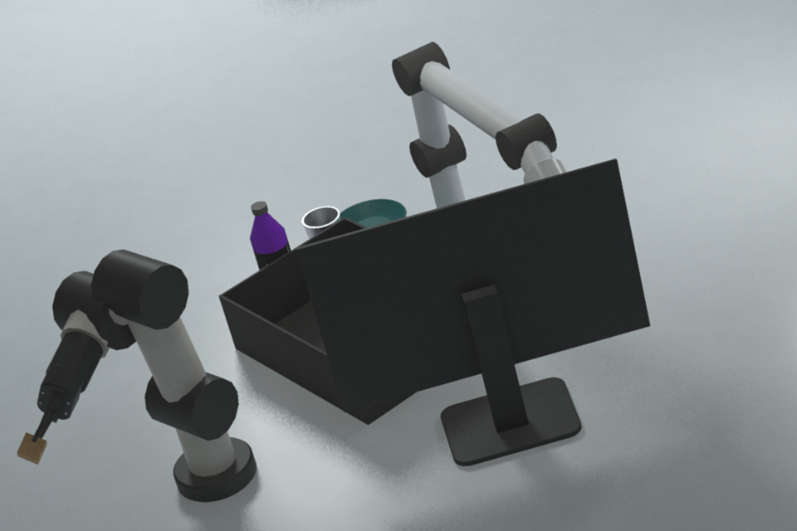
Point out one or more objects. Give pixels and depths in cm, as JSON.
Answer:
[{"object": "monitor", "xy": [481, 304], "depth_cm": 371.8}]

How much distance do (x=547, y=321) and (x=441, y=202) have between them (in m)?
0.622

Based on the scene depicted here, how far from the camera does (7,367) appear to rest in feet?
14.366

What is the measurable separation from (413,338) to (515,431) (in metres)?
0.247

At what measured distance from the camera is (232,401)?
12.611 feet

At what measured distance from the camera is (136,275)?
143.87 inches

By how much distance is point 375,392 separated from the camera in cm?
380.5

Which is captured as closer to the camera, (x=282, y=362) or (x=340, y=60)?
(x=282, y=362)

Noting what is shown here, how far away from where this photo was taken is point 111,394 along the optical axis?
422.5cm

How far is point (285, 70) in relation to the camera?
5.147m

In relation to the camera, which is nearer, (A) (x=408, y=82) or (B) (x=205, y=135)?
(A) (x=408, y=82)

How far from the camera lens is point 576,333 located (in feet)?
12.498

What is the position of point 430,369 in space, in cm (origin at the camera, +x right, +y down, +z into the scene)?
(5.2, 17.1, 379.9)

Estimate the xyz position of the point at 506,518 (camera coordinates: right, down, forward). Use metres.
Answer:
(0.172, 0.403, 3.679)

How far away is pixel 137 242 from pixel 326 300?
105.1 centimetres

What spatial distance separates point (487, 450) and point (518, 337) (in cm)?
19.5

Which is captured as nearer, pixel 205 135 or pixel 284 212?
pixel 284 212

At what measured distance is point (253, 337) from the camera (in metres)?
4.166
